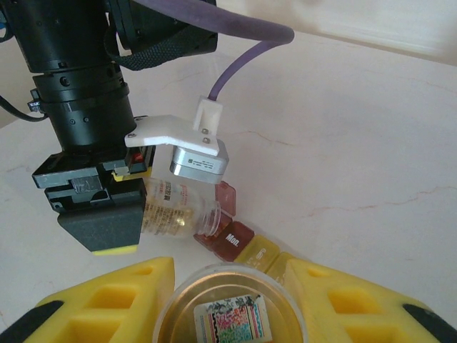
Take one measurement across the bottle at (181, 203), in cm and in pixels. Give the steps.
Actual span ≈ 4.6 cm
Opposite edges: (179, 236), (183, 184)
Span in pixels = √((183 - 179)² + (236 - 184)²) = 52 px
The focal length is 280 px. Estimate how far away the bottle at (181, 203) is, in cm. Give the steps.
Distance = focal length × actual span / span in pixels = 280 × 4.6 / 52 = 24.8 cm
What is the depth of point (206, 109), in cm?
22.8
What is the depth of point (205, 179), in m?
0.22
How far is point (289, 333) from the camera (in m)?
0.07
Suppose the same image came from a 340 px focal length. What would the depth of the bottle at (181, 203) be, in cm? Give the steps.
Distance = focal length × actual span / span in pixels = 340 × 4.6 / 52 = 30.1 cm
